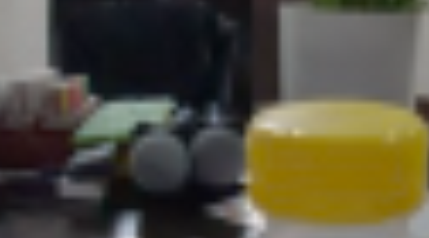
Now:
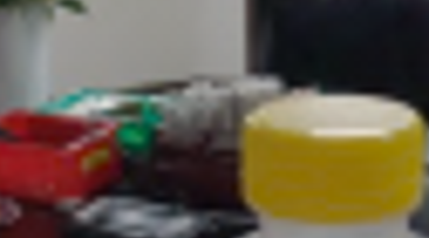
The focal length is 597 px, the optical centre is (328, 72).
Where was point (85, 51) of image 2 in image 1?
out of view
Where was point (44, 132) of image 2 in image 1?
out of view
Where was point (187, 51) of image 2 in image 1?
out of view
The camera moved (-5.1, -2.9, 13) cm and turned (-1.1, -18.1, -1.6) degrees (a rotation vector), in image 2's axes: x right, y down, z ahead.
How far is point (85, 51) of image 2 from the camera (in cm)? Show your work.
In image 1: out of view, so can't triangulate
Depth ~ 306.9 cm
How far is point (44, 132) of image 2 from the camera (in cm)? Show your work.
In image 1: out of view, so can't triangulate
Depth ~ 53.8 cm
